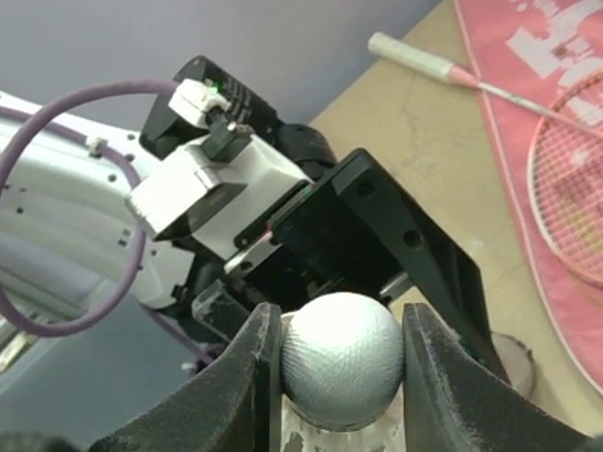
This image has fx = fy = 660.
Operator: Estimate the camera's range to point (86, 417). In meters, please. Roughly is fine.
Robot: Roughly 0.88 metres.
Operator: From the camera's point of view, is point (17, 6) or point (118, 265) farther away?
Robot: Point (17, 6).
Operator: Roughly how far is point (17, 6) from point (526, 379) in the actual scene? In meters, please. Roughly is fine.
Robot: Roughly 0.64 metres.
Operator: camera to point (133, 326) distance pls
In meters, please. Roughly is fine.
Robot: Roughly 0.91 metres.
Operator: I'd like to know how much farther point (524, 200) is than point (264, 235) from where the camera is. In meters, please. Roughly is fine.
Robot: Roughly 0.28 metres.
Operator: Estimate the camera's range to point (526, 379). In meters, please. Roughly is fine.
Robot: Roughly 0.51 metres.
